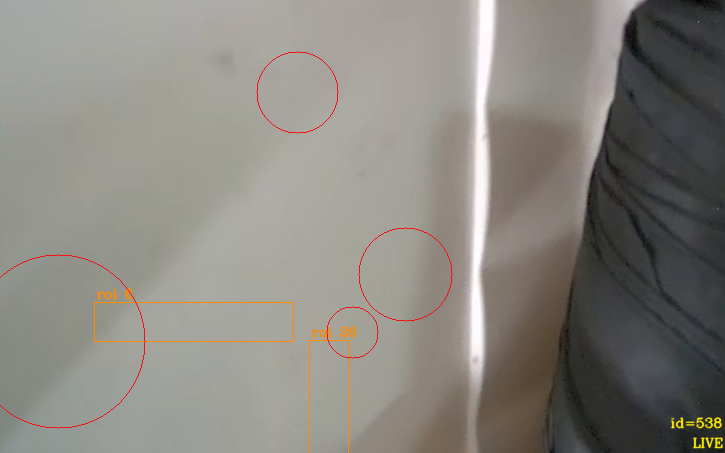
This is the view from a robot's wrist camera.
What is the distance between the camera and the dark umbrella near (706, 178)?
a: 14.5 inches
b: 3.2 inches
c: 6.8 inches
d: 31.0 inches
b
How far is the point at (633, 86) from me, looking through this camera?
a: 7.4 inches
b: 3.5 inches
b
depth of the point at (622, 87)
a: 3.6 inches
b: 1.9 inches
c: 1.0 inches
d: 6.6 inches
a
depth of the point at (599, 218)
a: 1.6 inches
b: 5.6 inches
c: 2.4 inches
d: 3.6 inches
d
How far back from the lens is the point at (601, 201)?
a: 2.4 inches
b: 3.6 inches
b
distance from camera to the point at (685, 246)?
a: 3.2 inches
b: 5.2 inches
a
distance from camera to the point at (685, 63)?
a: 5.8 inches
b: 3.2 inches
b
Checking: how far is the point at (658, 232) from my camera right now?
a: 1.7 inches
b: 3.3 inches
b
